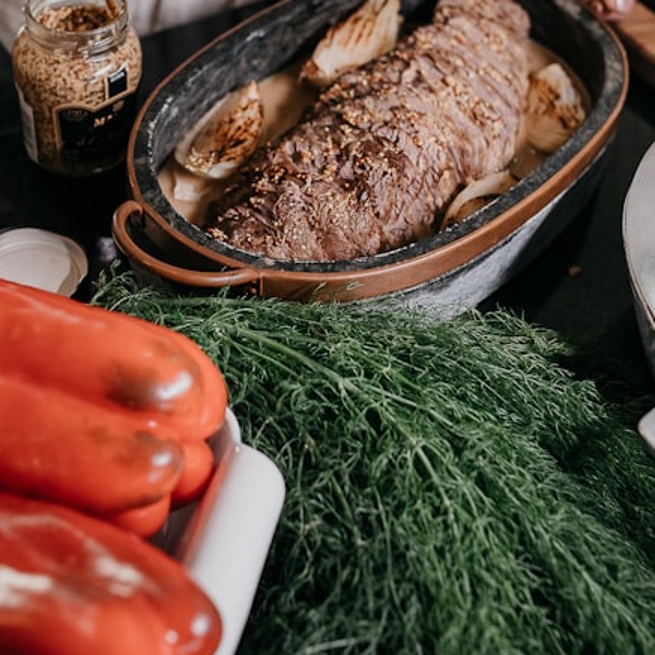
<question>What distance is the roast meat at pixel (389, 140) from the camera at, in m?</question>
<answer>0.922 metres</answer>
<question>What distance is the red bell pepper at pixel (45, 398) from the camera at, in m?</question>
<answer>0.635 metres</answer>
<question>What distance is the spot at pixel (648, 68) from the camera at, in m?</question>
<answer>1.088 metres</answer>
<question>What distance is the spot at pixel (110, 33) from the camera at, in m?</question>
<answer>0.907 metres</answer>
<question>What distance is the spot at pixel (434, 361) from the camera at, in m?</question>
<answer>0.775 metres</answer>
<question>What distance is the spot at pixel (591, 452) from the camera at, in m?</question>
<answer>0.784 metres</answer>
